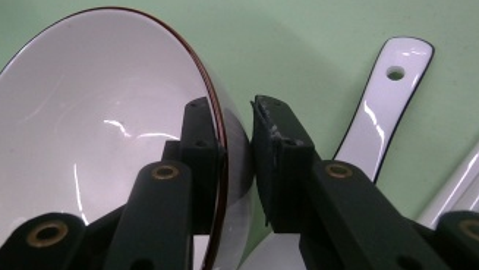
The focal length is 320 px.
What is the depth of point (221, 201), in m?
0.080
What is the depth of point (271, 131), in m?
0.085
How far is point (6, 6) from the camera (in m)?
0.262
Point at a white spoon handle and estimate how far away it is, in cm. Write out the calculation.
Location: (405, 56)
Opposite edges: (364, 95), (402, 112)
Apparent size = √((402 − 364)² + (112 − 95)²) = 42 px
True size ≈ 1.4 cm
Depth = focal length × true size ÷ apparent size = 320 × 1.4 ÷ 42 = 10.7 cm
